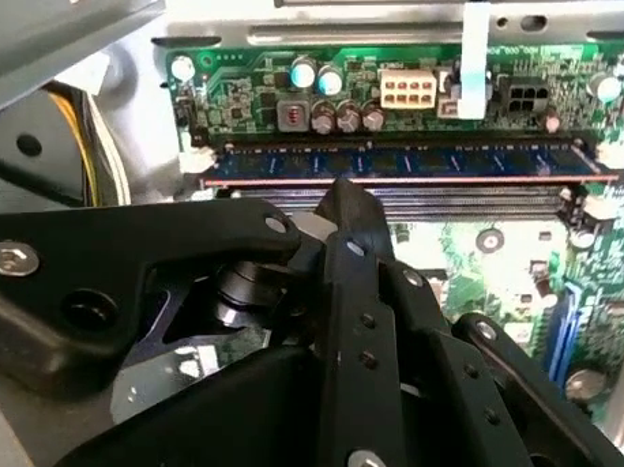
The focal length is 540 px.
From the camera's point of view, which is nearer: pixel (156, 301) or pixel (151, 71)?
Pixel (156, 301)
Determine whether pixel (330, 198) or the ram at (440, 159) is closer to the camera.
Pixel (330, 198)
distance camera pixel (420, 173)
(Unit: cm)
17.7cm
Less than 5.1cm between the lens and pixel (161, 229)? (yes/no)
No
Tell me if pixel (499, 403) is farther away than pixel (542, 97). (yes/no)
No
